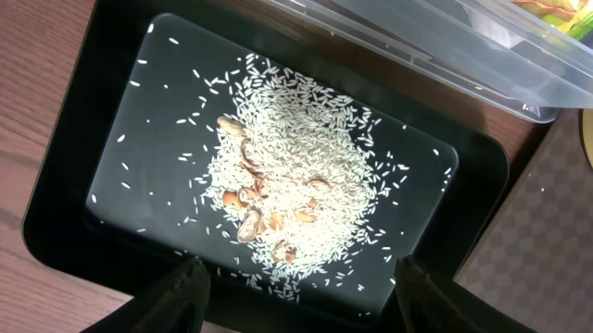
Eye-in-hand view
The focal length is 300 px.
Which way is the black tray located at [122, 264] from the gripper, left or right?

left

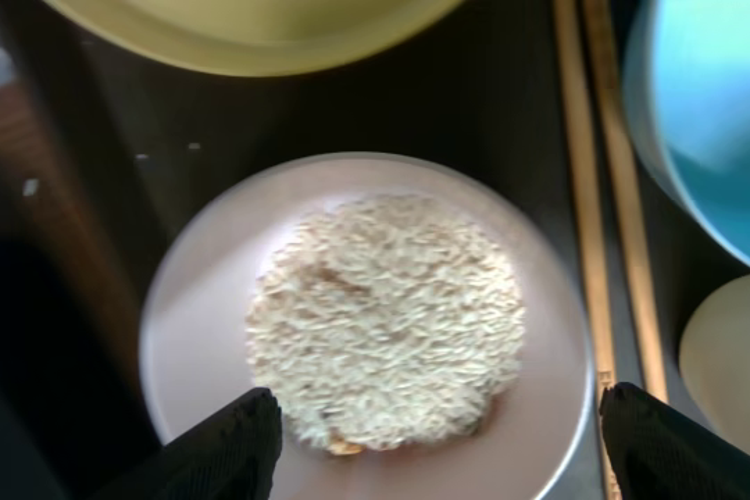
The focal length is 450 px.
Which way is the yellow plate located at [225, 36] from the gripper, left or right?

left

